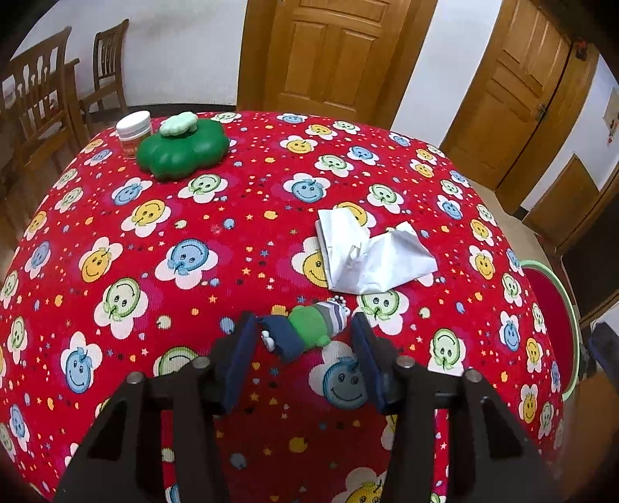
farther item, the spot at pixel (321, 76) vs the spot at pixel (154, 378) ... the spot at pixel (321, 76)
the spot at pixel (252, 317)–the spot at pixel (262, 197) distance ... 10 centimeters
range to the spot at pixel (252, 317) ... 11 centimeters
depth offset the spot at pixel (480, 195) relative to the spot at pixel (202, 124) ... 129 centimeters
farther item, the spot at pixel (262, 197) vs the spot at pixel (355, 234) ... the spot at pixel (262, 197)
